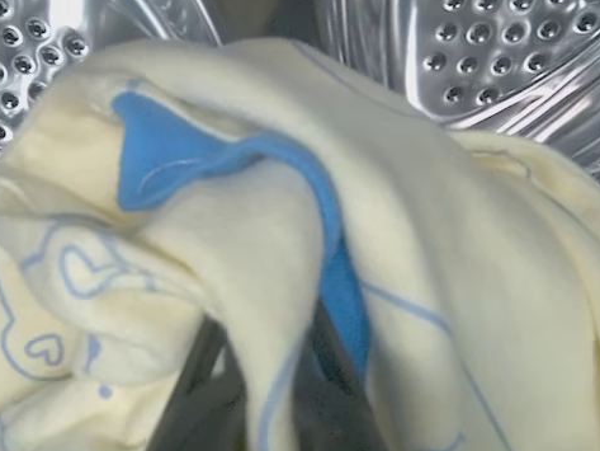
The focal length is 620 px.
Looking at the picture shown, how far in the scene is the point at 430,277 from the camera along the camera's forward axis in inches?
3.89

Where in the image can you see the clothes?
(509,304)

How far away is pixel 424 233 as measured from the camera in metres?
0.10

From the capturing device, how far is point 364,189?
96 millimetres

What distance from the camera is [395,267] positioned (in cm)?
9.8
